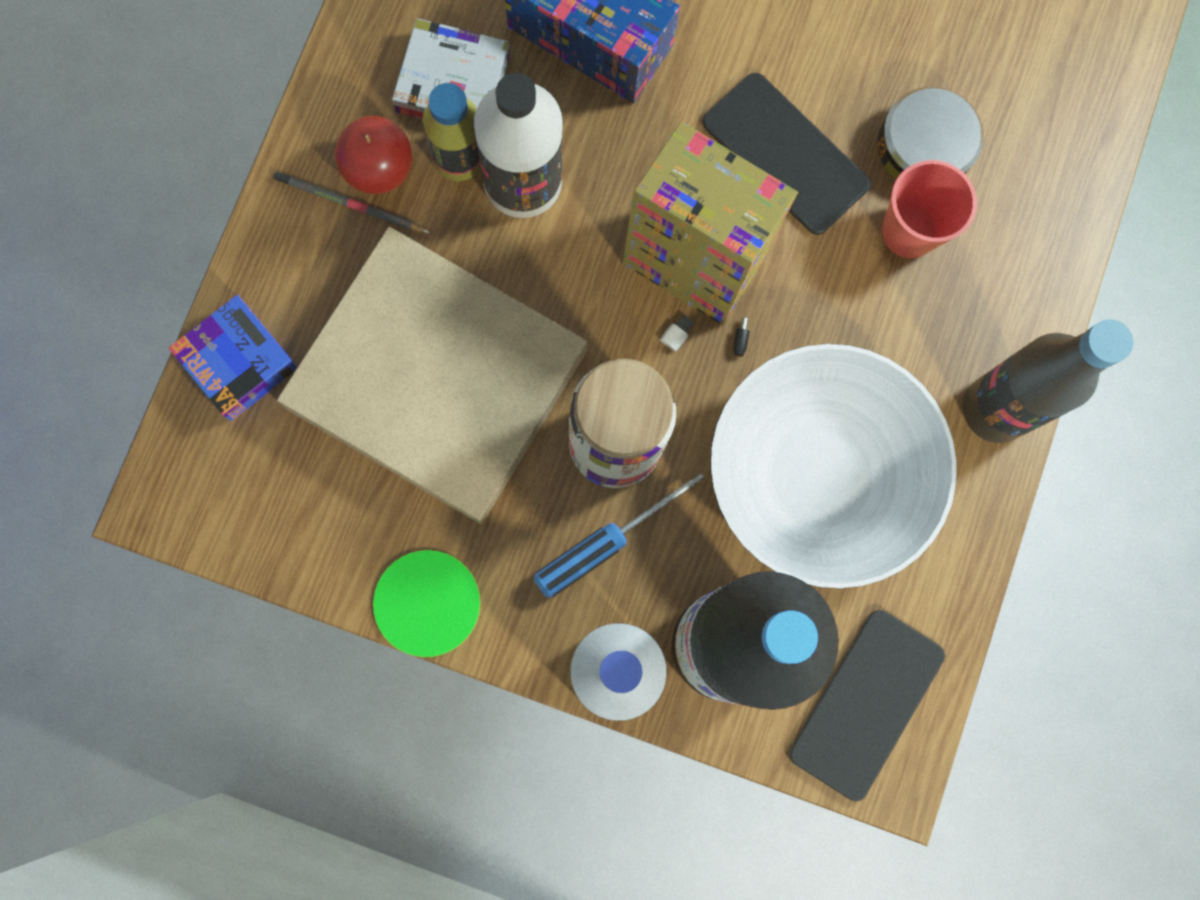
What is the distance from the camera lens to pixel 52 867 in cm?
124.1

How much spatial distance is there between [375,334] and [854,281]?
408mm

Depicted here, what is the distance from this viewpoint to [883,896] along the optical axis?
6.312 feet

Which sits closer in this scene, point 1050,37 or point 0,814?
point 1050,37

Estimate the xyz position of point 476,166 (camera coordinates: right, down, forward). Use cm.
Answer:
(-10.5, -24.1, 111.0)

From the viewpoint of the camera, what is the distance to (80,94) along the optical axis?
2091mm

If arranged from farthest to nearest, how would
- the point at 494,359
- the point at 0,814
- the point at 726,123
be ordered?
the point at 0,814 → the point at 726,123 → the point at 494,359

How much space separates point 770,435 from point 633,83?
12.53 inches

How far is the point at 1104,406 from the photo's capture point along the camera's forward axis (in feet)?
6.747

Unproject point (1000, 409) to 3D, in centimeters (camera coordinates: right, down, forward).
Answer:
(31.4, -3.2, 102.3)

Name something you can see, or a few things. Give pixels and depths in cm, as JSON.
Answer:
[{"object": "bowl", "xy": [834, 465], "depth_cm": 108.8}, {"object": "screwdriver", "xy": [594, 550], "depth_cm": 105.1}]

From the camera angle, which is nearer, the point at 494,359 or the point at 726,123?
the point at 494,359

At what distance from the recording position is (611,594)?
1069mm

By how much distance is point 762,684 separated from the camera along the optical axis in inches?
31.63

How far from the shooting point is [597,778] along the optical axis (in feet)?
6.363

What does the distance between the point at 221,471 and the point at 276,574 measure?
9.7cm

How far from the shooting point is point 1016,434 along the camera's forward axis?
105.8 cm

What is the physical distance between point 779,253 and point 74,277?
1.344 m
